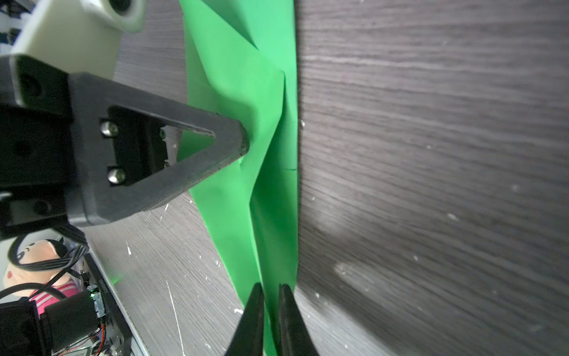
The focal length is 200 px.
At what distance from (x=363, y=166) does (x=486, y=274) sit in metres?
0.050

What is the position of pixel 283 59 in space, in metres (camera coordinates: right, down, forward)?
(0.005, -0.054, 0.095)

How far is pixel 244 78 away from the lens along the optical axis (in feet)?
0.354

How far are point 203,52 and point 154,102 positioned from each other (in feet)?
0.143

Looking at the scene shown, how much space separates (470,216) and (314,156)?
5.8 cm

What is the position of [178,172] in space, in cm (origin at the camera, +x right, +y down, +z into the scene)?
(-4.7, -0.4, 10.0)

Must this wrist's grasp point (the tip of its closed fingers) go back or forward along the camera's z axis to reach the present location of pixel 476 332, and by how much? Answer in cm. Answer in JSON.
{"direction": "back", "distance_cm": 2.6}

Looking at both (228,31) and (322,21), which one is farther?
(228,31)

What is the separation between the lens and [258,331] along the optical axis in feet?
0.224

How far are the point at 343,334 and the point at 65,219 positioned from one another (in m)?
0.151

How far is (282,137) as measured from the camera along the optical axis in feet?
0.333

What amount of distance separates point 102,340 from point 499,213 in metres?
0.479

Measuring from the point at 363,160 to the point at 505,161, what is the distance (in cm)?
4.0

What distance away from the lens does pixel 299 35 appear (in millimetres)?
91

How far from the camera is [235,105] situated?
115 mm

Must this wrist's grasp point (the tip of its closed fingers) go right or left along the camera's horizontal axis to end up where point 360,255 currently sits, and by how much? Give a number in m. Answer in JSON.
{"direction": "right", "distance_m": 0.040}

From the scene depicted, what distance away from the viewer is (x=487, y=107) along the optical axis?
0.201 feet

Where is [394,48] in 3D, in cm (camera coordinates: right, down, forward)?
(4.5, -4.5, 7.3)

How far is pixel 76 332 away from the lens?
296 millimetres

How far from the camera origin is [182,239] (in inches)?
6.88

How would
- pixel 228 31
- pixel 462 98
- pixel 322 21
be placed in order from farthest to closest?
pixel 228 31
pixel 322 21
pixel 462 98

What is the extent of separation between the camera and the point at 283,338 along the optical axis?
0.069 metres

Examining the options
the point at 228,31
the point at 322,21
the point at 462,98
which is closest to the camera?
the point at 462,98

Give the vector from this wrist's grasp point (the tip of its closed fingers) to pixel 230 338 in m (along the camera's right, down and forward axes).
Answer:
(-0.031, 0.061, 0.056)

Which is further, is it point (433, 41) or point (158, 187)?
point (158, 187)

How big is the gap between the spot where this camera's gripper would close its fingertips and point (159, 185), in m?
0.073
